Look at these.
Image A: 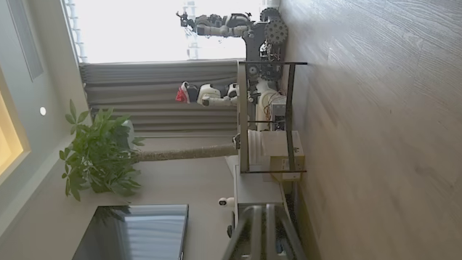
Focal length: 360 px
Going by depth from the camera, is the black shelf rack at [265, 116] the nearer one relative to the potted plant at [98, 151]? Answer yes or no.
Yes
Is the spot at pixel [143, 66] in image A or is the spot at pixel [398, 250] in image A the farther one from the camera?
spot at pixel [143, 66] in image A
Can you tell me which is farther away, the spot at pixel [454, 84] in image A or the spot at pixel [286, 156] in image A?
spot at pixel [286, 156] in image A
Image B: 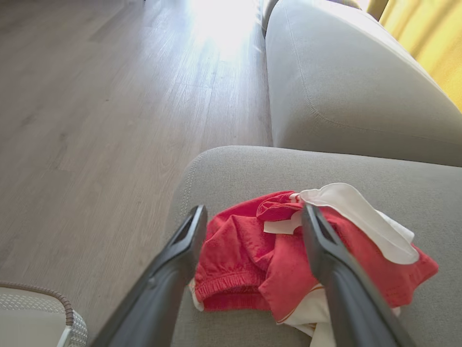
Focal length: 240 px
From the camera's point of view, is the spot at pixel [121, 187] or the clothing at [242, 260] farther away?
spot at pixel [121, 187]
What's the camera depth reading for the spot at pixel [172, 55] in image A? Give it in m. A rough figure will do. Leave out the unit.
4.0
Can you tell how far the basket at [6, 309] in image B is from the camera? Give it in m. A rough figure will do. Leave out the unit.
0.5
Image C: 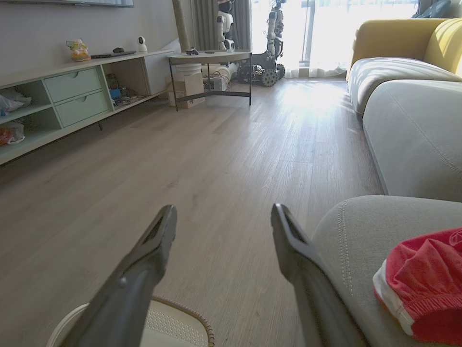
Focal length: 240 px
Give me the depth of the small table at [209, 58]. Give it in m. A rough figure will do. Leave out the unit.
2.0
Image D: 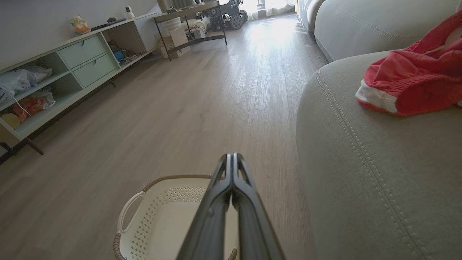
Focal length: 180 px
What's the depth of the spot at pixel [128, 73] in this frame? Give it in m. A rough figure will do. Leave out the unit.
2.1
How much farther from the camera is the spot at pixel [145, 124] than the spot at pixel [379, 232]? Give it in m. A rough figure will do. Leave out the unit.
0.9
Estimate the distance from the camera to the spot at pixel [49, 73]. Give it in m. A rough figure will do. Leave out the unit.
1.2
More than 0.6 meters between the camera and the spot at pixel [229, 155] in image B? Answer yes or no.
No
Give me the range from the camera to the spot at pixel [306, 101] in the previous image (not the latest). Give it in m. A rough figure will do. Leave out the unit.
2.2
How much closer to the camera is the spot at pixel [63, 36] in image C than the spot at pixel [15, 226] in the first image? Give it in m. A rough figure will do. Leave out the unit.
1.5
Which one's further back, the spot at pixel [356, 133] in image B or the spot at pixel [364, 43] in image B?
spot at pixel [364, 43] in image B
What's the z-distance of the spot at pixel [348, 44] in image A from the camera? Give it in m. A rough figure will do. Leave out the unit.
1.4
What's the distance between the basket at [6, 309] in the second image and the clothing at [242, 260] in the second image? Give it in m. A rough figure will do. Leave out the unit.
0.5
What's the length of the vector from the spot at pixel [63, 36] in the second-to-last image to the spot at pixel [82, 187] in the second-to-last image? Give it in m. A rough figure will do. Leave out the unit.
1.3
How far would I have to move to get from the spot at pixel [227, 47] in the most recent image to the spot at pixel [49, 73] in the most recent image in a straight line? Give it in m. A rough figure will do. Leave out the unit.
1.6
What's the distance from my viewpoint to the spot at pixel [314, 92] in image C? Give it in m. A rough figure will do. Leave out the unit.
2.6
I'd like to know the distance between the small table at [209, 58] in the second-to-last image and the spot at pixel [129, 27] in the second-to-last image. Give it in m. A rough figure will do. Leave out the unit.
0.9
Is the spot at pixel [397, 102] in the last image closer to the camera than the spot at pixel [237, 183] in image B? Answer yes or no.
Yes
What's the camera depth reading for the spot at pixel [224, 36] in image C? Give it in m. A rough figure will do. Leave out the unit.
3.1
